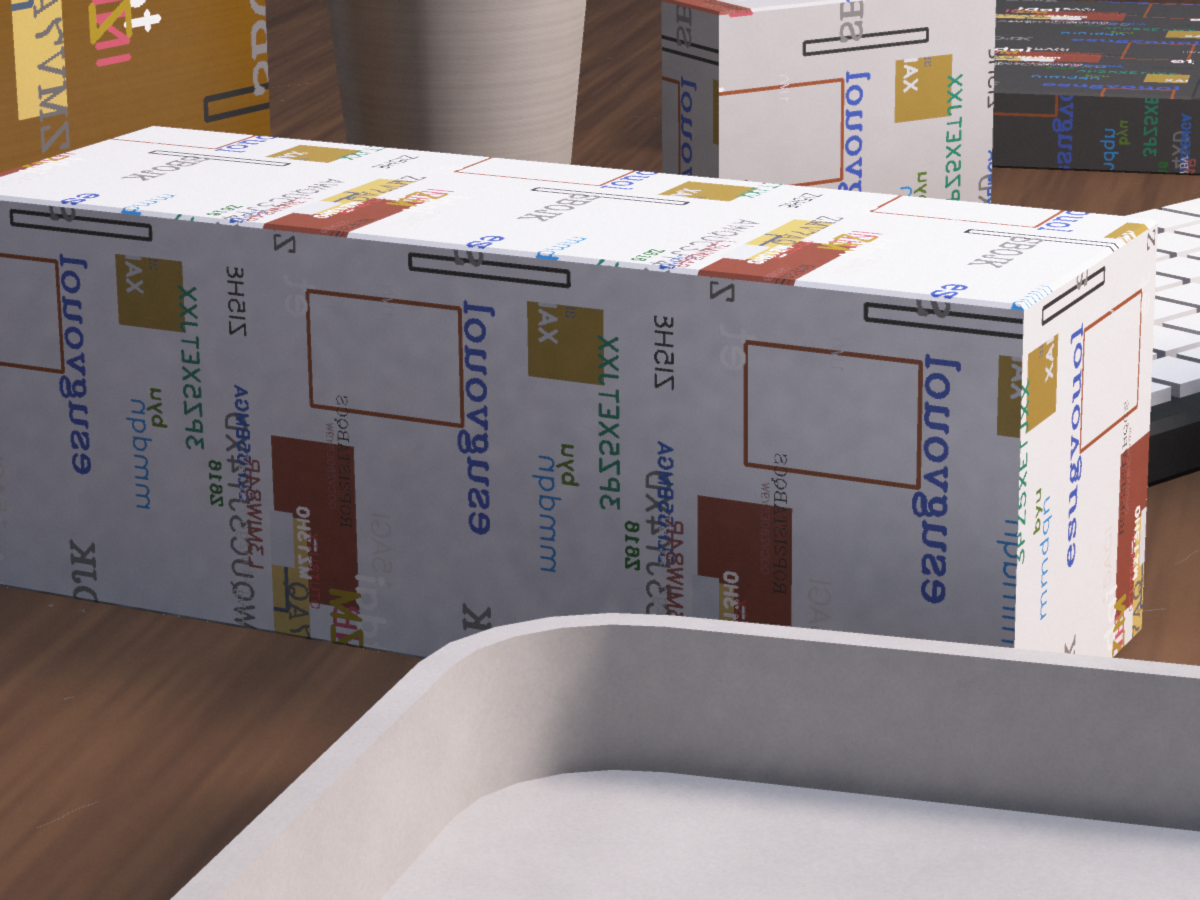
How far from the camera would you say the box at pixel (832, 94) is?
Options: 83 centimetres | 54 centimetres
-> 83 centimetres
What's the distance from my viewpoint to the spot at (470, 280)?
Options: 54 centimetres | 14 centimetres | 28 centimetres
-> 54 centimetres
Compute the depth of the spot at (338, 284) in camera coordinates.
Options: 163 centimetres | 56 centimetres | 33 centimetres | 95 centimetres
-> 56 centimetres
Figure out whether the spot at (185, 27) or the spot at (416, 381) is nearer the camera.
Options: the spot at (416, 381) | the spot at (185, 27)
-> the spot at (416, 381)
Work out how far the spot at (560, 262) is from the camera's viewpoint.
Options: 37 centimetres | 115 centimetres | 54 centimetres | 79 centimetres
-> 54 centimetres
Estimate depth: the spot at (216, 602).
Options: 59 centimetres | 31 centimetres | 110 centimetres | 205 centimetres
-> 59 centimetres
distance from camera to the spot at (1124, 645)?
Options: 12 centimetres | 26 centimetres | 57 centimetres | 6 centimetres
-> 57 centimetres
